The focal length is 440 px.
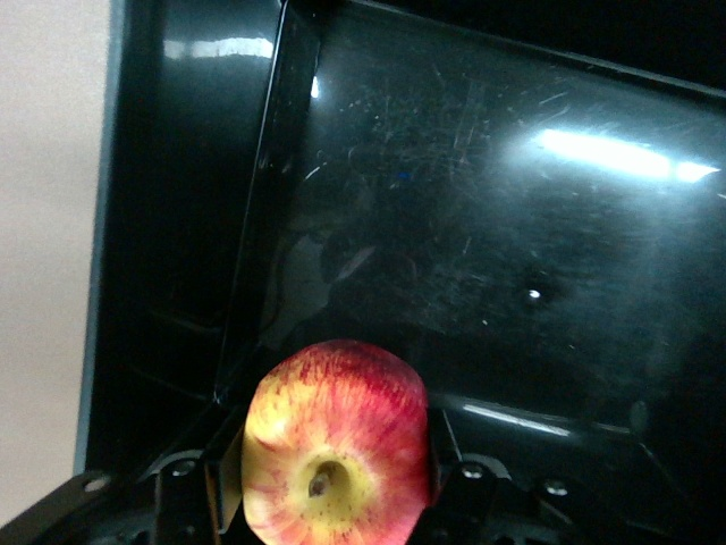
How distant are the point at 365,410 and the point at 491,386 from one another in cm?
11.9

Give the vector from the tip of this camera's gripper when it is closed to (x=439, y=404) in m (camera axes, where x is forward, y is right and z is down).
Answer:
(0.071, 0.049, 0.006)

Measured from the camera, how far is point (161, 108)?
13.3 centimetres

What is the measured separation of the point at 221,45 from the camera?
15.5 cm

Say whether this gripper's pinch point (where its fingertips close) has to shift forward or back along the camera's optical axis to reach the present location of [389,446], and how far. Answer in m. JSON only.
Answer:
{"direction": "back", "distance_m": 0.035}

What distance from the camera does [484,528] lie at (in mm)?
97

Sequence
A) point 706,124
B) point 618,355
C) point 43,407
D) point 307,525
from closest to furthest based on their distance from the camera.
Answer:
point 307,525 → point 706,124 → point 618,355 → point 43,407

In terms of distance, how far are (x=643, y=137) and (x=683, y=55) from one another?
0.04m

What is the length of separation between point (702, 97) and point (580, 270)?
87 mm

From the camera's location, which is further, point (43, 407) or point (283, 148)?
point (43, 407)

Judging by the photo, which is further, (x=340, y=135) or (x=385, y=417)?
(x=340, y=135)

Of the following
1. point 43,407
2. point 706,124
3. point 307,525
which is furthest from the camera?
point 43,407

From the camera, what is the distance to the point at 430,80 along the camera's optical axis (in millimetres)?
196

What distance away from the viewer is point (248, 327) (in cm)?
23.7

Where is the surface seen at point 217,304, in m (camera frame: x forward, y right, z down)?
(0.218, -0.074, 0.014)

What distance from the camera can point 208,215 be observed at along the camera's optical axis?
182 millimetres

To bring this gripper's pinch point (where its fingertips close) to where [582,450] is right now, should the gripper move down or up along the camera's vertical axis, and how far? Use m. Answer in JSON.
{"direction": "down", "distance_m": 0.028}

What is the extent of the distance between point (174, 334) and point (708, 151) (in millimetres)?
243

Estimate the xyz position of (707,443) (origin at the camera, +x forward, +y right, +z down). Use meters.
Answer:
(0.221, 0.173, 0.084)

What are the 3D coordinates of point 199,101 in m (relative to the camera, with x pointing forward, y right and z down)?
(0.152, -0.058, -0.061)

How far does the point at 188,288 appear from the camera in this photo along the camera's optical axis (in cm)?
18.3

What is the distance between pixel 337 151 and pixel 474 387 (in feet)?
0.46

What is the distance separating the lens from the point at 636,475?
228mm

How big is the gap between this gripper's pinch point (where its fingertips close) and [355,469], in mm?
38

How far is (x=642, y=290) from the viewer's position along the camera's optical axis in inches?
8.17

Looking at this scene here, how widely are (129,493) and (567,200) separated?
0.20m

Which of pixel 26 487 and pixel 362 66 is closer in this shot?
pixel 362 66
